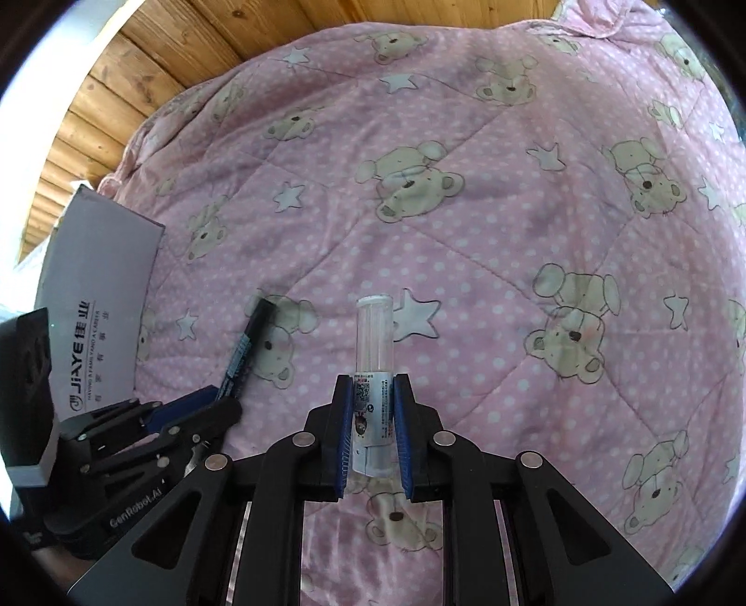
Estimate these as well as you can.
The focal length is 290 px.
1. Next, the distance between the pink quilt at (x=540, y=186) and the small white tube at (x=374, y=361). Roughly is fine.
Approx. 13 centimetres
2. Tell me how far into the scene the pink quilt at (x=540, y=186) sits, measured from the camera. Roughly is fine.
Approx. 13 centimetres
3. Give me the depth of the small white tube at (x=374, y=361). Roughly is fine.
Approx. 12 centimetres
